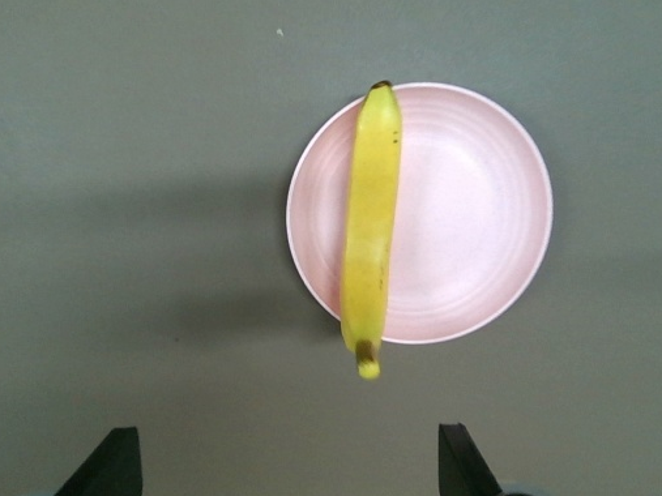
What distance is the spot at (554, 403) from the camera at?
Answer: 17.3 inches.
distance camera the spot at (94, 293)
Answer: 16.7 inches.
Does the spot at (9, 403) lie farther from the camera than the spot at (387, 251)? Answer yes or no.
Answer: Yes.
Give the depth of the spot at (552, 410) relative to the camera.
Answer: 17.3 inches.
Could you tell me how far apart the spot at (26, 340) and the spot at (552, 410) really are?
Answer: 18.2 inches.
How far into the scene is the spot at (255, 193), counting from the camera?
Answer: 15.9 inches.
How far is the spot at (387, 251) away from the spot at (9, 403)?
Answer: 14.6 inches.
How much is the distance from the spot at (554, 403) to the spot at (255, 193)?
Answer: 12.3 inches.
